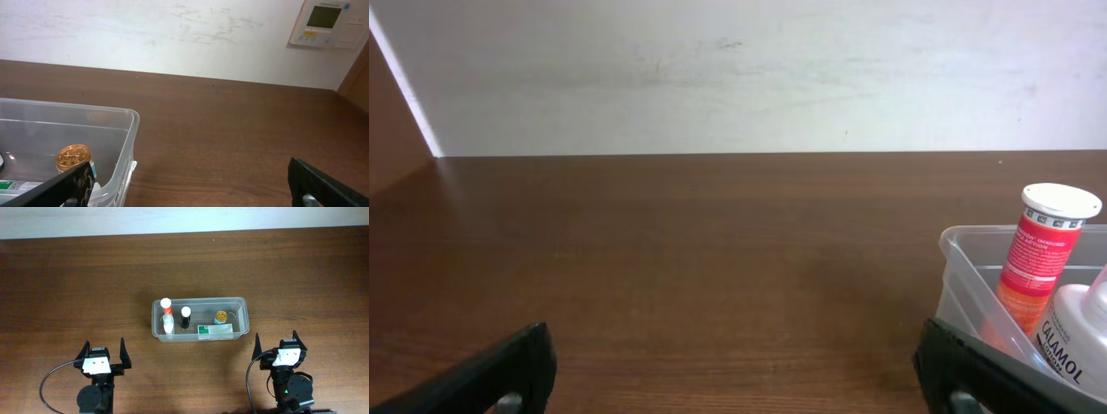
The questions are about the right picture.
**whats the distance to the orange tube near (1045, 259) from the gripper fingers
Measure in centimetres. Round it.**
22

